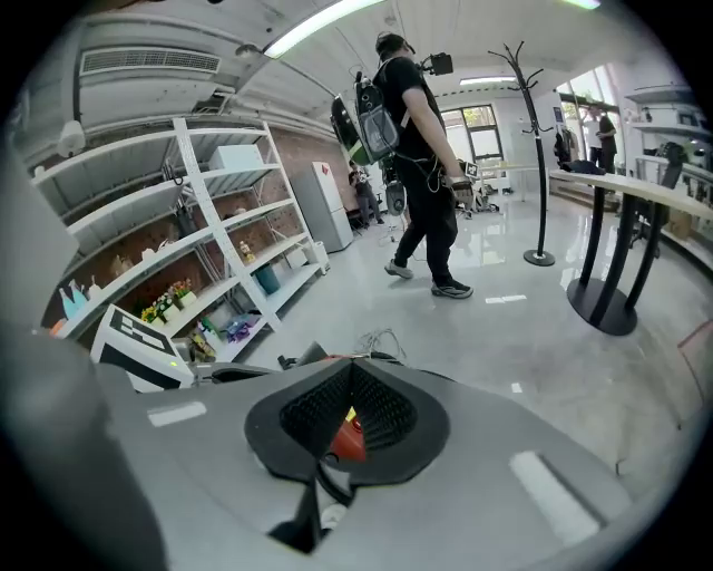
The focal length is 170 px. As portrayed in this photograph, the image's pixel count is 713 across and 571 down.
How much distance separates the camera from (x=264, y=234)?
6.711 feet

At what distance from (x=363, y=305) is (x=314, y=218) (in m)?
1.979

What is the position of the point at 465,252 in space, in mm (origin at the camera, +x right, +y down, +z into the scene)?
(1068, -305, 1506)

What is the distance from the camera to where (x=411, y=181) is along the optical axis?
770mm

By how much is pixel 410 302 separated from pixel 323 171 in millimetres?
2465

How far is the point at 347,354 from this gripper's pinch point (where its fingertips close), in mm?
926

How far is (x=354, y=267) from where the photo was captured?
6.811ft

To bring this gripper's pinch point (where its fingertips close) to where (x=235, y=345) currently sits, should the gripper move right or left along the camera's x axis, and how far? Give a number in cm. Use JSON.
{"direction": "left", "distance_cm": 92.9}

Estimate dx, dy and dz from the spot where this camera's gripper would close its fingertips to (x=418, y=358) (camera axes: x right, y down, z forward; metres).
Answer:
(0.312, 0.327, 0.678)

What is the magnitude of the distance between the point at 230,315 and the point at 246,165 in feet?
4.889

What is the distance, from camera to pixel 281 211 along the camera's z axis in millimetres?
2329

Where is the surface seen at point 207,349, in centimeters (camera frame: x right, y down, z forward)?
(-116.5, 51.6, 100.7)

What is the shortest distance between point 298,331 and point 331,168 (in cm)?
409.9

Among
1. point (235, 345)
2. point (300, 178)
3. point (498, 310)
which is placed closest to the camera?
point (498, 310)

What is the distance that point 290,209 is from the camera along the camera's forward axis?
98.34 inches

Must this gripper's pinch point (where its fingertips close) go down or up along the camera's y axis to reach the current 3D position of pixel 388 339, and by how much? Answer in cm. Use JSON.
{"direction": "down", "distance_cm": 27.7}

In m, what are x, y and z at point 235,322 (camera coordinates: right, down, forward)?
(-0.987, 0.320, 1.174)

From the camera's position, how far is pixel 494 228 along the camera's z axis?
1.774m

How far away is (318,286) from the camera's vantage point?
1.952 m

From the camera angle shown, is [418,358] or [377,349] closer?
[418,358]

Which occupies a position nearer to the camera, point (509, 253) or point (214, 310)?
point (509, 253)

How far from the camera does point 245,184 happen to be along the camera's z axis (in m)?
1.591

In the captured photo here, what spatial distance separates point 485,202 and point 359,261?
2.575 metres

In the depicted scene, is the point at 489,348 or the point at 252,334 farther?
the point at 252,334

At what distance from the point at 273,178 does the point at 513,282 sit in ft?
10.207

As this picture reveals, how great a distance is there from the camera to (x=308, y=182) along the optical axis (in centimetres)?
234.0

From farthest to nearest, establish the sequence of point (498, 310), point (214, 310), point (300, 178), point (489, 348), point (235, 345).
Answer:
point (300, 178) → point (214, 310) → point (235, 345) → point (498, 310) → point (489, 348)
